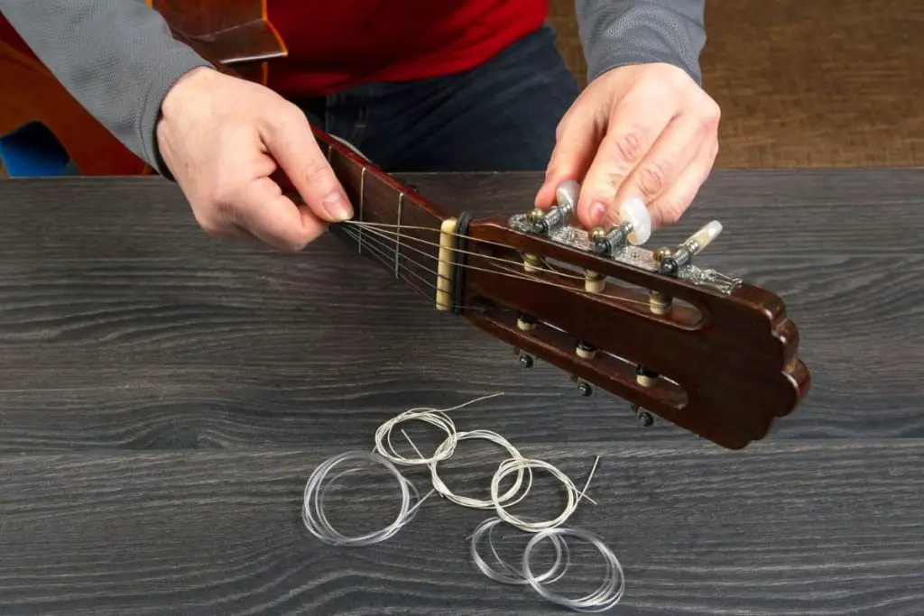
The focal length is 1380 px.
Measured along its longest side, the tuning peg at (689, 248) is about 1.5 inches.
For the guitar headstock at (636, 317) versus the loose string coil at (428, 418), the larger object is the guitar headstock.
Looking at the loose string coil at (428, 418) and the guitar headstock at (636, 317), the one further back is the loose string coil.
